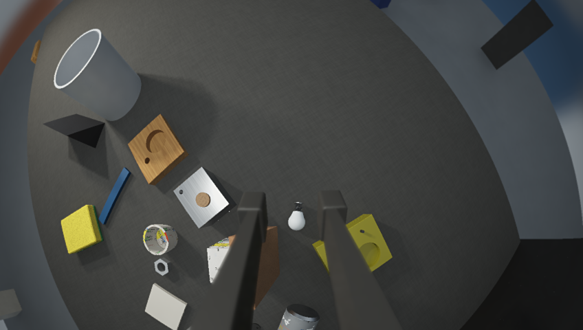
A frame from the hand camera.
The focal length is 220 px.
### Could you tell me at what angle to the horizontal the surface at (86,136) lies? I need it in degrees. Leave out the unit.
90

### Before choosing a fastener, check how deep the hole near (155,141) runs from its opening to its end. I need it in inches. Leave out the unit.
0.5

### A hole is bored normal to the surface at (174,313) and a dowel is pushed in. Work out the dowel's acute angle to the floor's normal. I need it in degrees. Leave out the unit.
0

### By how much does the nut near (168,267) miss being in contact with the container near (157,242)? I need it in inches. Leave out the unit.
0.5

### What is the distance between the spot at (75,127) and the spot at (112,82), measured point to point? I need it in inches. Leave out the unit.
5.4

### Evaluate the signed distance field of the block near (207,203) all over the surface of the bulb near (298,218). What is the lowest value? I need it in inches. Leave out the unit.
3.3

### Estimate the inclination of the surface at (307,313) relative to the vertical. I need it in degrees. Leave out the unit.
0

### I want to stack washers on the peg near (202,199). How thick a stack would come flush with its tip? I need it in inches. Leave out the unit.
0.3

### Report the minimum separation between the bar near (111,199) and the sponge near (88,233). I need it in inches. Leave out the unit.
0.3

